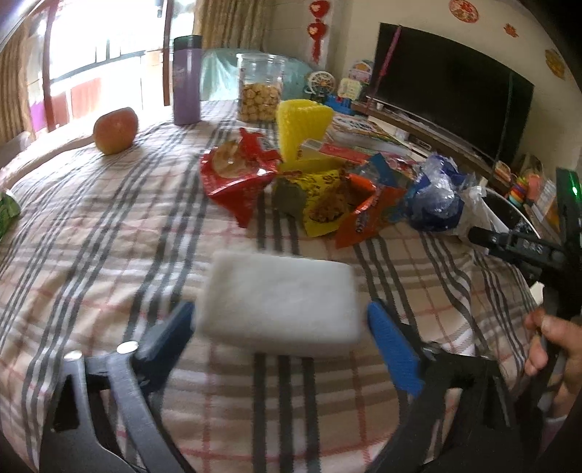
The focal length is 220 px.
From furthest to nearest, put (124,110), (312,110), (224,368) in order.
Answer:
(124,110)
(312,110)
(224,368)

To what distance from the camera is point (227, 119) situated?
42.3 centimetres

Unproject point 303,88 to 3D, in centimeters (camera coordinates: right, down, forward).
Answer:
(20.7, -130.4, 161.9)

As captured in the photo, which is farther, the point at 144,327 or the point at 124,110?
the point at 124,110

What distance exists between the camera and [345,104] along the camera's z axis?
150.5cm

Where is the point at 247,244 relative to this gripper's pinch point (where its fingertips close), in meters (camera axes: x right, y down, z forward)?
(-0.025, -0.031, 0.039)

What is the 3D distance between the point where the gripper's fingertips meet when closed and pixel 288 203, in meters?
0.083

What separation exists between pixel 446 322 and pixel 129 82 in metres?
4.068

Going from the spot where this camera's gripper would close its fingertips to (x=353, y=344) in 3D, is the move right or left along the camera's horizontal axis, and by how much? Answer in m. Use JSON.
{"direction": "right", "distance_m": 0.035}

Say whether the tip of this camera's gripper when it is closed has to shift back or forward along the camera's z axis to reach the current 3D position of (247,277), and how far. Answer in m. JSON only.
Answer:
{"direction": "back", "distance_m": 0.022}

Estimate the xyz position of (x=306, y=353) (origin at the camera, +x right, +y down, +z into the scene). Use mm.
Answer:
(13, 55, 98)

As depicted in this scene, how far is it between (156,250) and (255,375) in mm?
114

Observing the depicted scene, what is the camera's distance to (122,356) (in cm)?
5.8

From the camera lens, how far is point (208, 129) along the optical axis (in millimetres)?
361

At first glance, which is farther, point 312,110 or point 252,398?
point 312,110

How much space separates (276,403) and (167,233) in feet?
0.476

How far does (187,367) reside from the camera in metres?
0.097

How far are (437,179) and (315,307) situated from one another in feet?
0.594

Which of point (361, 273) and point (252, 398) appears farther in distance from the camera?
point (361, 273)

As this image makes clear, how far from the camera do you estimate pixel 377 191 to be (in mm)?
154

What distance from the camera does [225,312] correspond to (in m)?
0.095

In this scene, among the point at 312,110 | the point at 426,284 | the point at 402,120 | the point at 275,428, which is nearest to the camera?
the point at 275,428

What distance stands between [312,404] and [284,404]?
14 millimetres

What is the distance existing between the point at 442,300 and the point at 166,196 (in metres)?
0.265

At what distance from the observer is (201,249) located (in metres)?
0.160

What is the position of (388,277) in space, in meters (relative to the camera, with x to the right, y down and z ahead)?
(0.084, 0.030, 0.158)

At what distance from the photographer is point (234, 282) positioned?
0.348ft
